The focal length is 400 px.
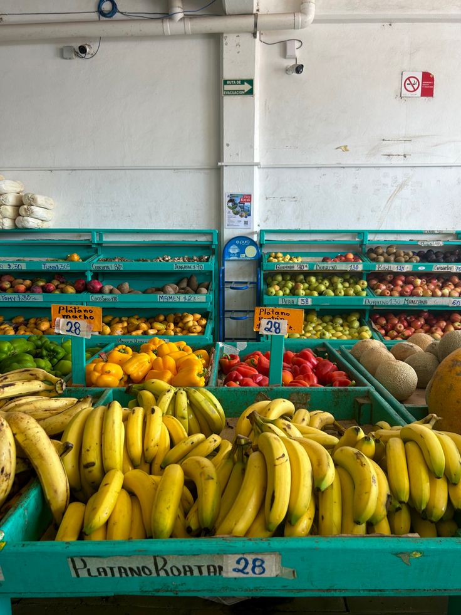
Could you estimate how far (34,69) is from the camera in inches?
211

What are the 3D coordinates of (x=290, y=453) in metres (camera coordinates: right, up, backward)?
(0.18, -0.45, -1.23)

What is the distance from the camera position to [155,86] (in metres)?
5.32

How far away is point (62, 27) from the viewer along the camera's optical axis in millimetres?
4988

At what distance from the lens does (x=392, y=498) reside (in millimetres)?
1214

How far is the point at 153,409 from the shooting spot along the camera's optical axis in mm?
1555

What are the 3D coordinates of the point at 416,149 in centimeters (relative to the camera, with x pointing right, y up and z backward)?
(248, 210, -536)

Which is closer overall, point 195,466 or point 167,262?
point 195,466

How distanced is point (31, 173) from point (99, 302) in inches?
92.2

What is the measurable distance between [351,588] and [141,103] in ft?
18.7

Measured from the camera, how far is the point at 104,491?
120 centimetres

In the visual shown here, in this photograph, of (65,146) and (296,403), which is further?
(65,146)

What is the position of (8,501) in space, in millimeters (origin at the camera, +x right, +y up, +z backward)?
(-702, -614, -1271)

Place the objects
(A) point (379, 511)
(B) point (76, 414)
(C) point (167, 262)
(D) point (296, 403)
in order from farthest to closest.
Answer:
1. (C) point (167, 262)
2. (D) point (296, 403)
3. (B) point (76, 414)
4. (A) point (379, 511)

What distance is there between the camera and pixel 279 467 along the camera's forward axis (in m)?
1.14

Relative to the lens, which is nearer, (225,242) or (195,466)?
(195,466)

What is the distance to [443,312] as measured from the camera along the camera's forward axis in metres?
5.20

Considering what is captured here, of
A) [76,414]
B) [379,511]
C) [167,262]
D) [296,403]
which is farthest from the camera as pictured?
[167,262]

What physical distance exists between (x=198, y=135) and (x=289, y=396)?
4.37 m

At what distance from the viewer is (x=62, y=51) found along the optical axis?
5297 mm

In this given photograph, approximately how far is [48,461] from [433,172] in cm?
578

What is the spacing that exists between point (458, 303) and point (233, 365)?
329cm

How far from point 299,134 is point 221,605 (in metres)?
5.25
